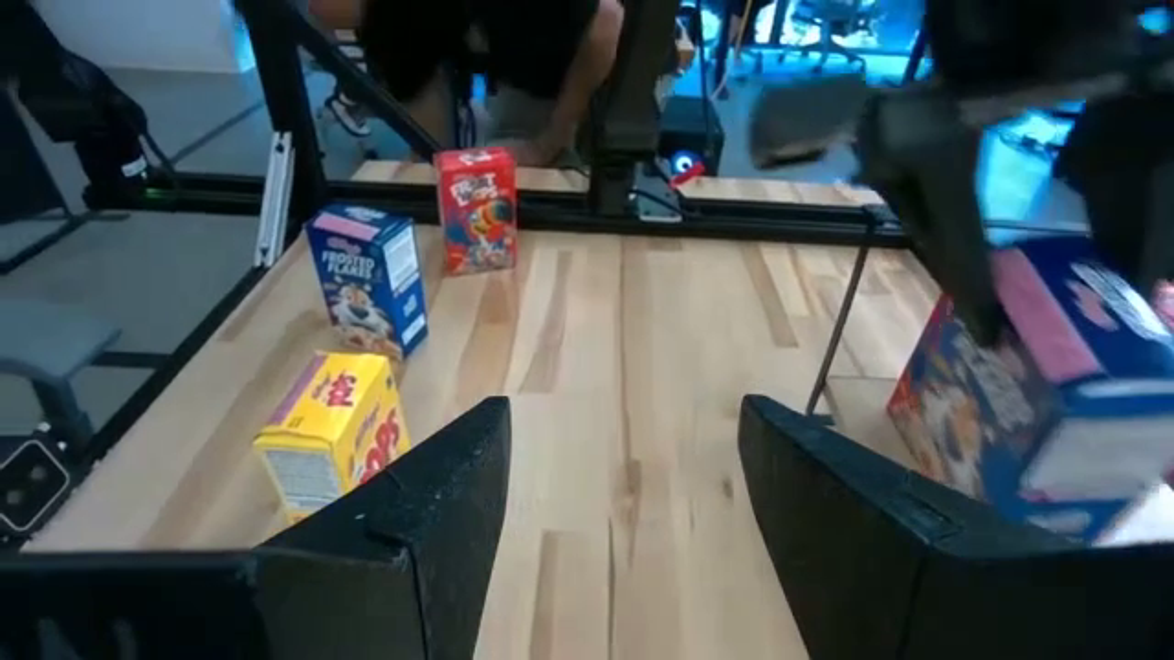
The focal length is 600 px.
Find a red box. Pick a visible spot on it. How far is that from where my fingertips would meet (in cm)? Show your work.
Where the fingertips would meet: at (643, 427), depth: about 10.9 cm
Red box: at (474, 171), depth: about 57.3 cm
Forward = object depth - fingertip depth = 57.3 - 10.9 = 46.4 cm
Right of the fingertips: about -11.8 cm
Down from the fingertips: about -16.7 cm
Distance = sqrt(forward^2 + right^2 + down^2) = sqrt(46.4^2 + (-11.8)^2 + (-16.7)^2) = 50.7 cm
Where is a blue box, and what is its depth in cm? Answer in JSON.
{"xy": [360, 239], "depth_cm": 45.3}
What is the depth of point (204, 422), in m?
0.45
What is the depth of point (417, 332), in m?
0.53
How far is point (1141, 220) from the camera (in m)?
0.19
